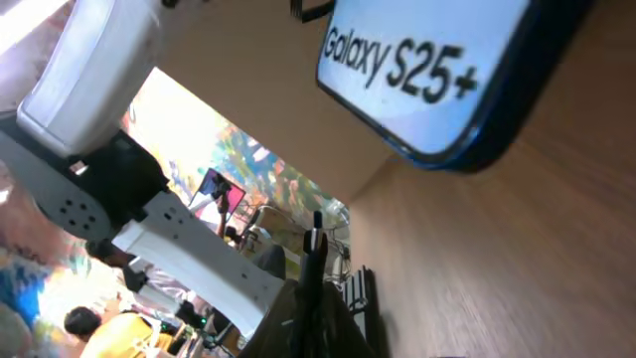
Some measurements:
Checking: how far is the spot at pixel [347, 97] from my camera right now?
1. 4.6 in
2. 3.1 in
2. 3.1 in
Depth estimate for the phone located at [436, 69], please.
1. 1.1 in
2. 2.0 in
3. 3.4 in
2. 2.0 in
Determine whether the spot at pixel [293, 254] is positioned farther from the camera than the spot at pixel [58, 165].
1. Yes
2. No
1. Yes
